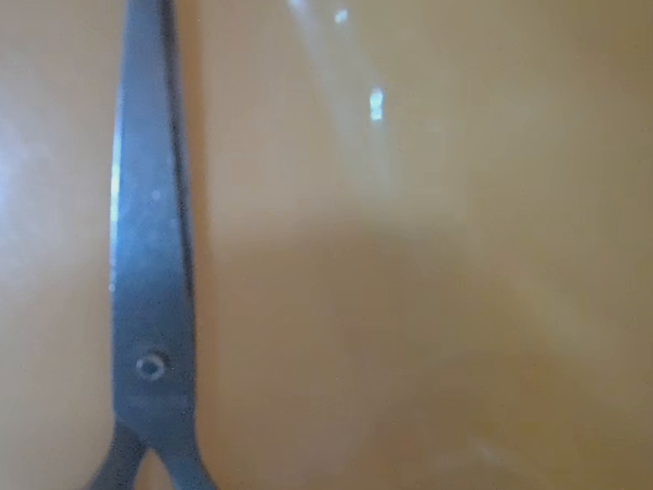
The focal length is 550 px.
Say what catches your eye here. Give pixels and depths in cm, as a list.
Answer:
- black-handled scissors [151, 252]: 7.1 cm

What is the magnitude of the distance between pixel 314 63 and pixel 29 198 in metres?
0.040

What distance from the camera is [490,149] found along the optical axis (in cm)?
7.4

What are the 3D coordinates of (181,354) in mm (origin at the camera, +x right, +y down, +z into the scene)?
(-21, 15, 79)

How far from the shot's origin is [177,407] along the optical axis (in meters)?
0.082

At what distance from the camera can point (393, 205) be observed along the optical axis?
0.078 m

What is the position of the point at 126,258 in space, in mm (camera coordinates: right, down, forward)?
(-27, 2, 71)

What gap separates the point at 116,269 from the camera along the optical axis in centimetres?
7.1

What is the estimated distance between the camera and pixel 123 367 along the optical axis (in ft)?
0.254

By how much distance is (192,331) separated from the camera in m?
0.078

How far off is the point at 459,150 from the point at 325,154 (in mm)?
15

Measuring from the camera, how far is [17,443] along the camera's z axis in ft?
0.258

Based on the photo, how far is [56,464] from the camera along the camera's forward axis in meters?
0.081

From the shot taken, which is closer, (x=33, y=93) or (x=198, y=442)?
(x=33, y=93)

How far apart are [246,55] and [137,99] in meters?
0.014

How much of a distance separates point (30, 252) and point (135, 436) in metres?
0.032

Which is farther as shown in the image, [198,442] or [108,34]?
[198,442]
